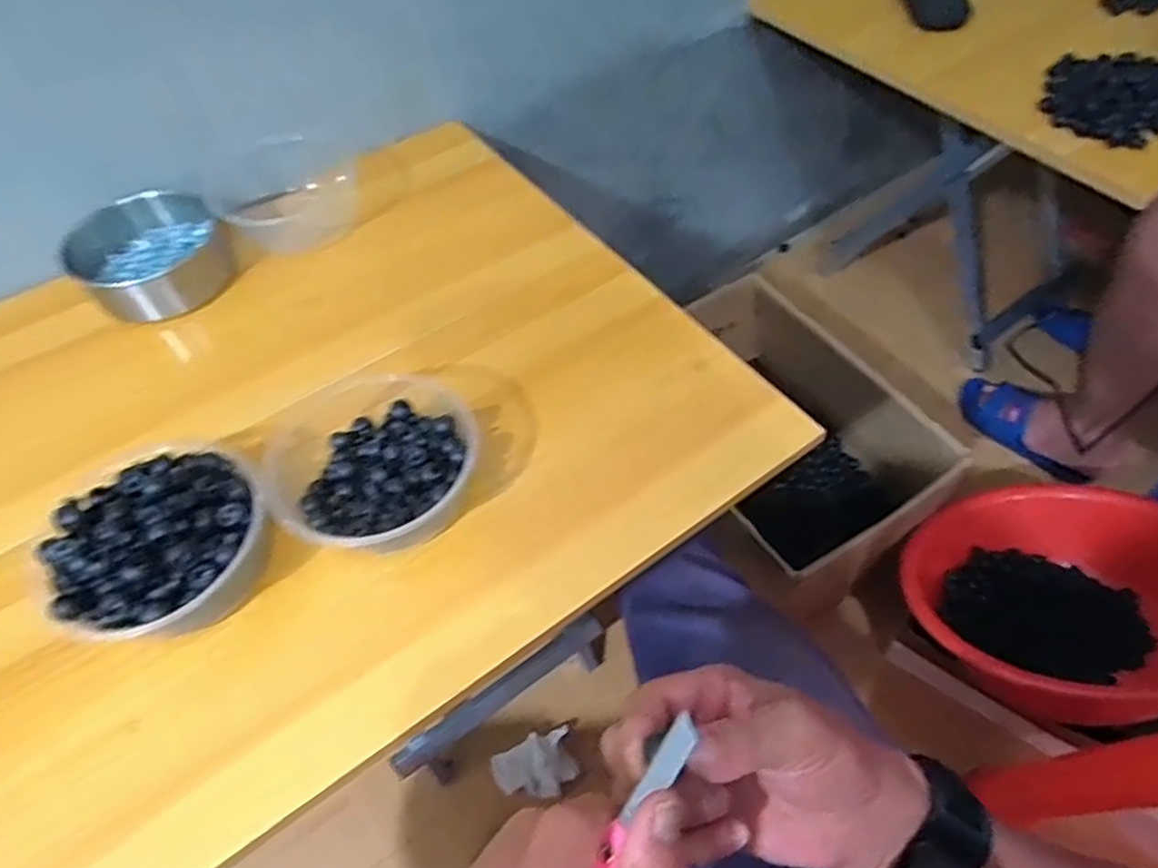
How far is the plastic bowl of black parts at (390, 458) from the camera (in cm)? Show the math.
Edges: (260, 462), (476, 462)
Real size ≈ 15.9 cm
Size in pixels = 476 - 260 = 216 px
Focal length ≈ 710 px
Depth = focal length × real size / size in pixels = 710 × 15.9 / 216 = 52.3 cm
